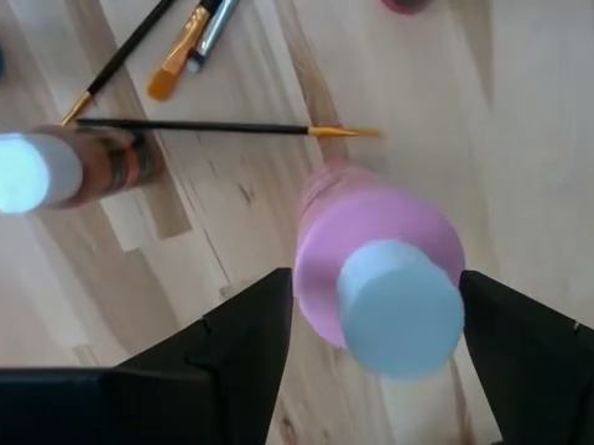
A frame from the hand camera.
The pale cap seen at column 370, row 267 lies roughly 3.0 centimetres from the fingertips.
